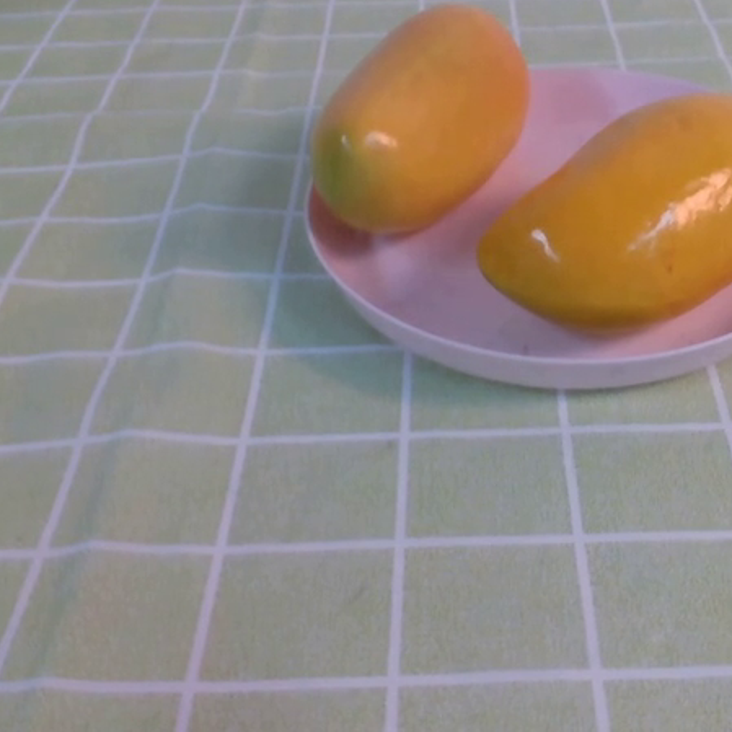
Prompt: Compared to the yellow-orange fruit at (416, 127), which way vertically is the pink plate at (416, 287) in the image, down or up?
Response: Down.

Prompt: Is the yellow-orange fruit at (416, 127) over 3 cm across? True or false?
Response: True.

